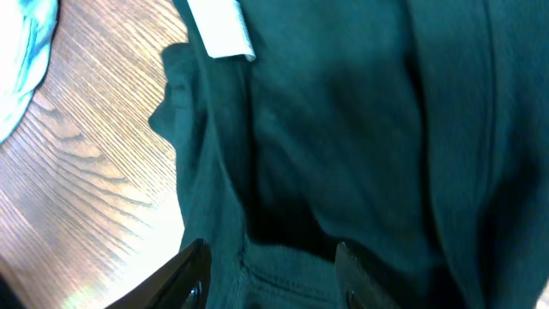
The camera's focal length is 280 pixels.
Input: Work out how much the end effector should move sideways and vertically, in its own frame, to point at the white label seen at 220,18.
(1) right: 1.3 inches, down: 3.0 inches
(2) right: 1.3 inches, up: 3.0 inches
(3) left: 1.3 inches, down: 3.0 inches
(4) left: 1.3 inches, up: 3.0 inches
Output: 4
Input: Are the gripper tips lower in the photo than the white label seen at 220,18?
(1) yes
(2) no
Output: 1
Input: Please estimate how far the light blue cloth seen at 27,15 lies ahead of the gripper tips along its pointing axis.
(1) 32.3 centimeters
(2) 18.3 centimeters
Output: 2
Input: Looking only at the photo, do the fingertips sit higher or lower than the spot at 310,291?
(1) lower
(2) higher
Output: 2
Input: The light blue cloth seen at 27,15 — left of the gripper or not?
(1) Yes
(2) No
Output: 1
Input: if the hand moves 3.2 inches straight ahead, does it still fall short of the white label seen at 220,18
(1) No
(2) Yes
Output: 2
